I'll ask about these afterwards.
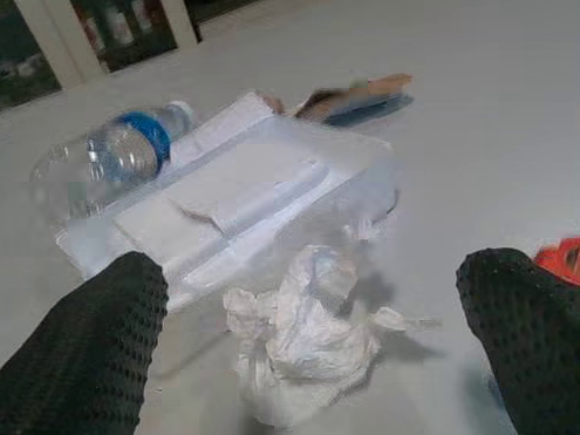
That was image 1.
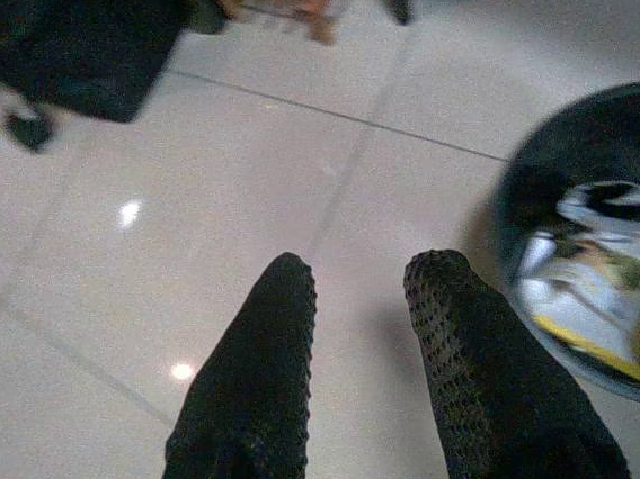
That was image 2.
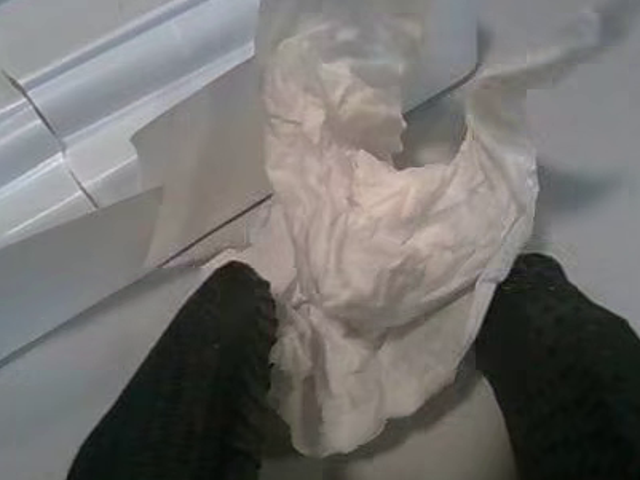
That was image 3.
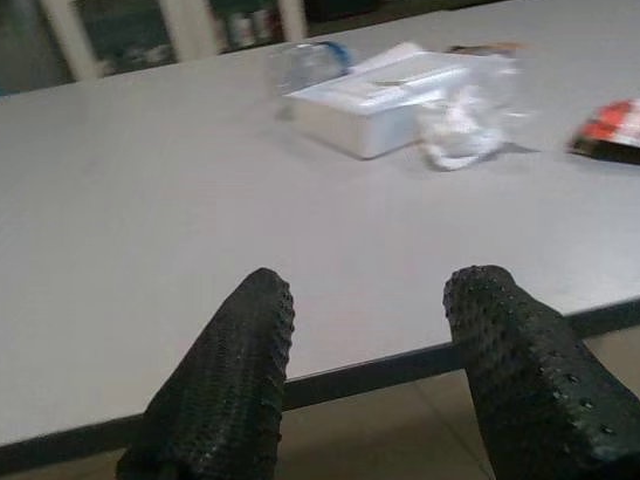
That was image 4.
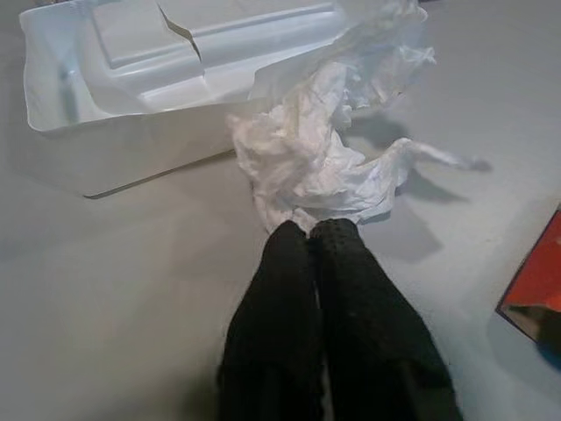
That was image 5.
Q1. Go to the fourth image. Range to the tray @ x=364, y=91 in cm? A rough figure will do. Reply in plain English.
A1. Looks like 36cm.

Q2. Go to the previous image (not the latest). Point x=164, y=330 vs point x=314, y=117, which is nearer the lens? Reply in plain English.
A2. Point x=164, y=330 is the nearer one.

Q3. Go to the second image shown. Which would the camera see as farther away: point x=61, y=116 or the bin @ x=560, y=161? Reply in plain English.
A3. Point x=61, y=116 is more distant.

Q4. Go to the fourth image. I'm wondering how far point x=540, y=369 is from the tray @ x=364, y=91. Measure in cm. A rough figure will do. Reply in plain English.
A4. The distance is about 33cm.

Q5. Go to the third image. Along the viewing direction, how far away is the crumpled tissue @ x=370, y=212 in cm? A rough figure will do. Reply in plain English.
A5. I'd say 9cm.

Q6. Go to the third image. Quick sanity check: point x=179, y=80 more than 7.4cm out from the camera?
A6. yes

